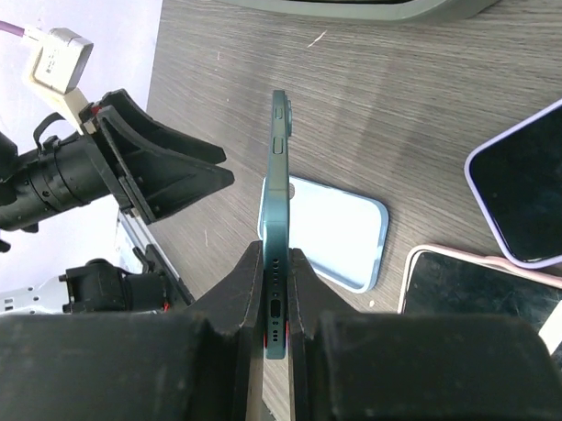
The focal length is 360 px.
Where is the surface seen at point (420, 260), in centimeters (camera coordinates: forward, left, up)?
(24.0, -9.3, -3.4)

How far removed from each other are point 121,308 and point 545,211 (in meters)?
0.510

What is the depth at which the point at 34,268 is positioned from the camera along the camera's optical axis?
2.531 ft

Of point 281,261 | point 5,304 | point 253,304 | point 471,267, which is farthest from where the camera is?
point 5,304

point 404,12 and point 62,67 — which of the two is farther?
point 62,67

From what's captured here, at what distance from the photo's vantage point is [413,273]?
24.4 cm

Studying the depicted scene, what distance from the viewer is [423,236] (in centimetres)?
25.0

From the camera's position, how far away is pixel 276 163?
12.7 cm

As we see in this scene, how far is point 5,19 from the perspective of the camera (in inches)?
22.06

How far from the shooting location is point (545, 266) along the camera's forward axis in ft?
0.625

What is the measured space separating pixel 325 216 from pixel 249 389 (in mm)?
255

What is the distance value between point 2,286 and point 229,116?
660 millimetres

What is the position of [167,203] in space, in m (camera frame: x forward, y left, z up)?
(0.317, 0.100, 0.006)

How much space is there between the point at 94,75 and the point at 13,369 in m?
0.754

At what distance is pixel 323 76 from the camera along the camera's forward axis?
1.061 ft

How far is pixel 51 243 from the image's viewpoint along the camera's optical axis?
772mm

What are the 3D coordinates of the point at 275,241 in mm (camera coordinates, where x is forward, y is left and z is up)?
(108, 2, -9)

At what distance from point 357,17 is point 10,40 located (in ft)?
2.035

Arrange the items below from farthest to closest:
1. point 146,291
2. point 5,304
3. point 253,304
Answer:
point 146,291 > point 5,304 > point 253,304

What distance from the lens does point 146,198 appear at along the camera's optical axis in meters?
0.300

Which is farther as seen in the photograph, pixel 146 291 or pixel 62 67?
pixel 146 291

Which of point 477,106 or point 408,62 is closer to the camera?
point 477,106

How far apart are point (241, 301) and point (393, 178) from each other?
0.693 ft
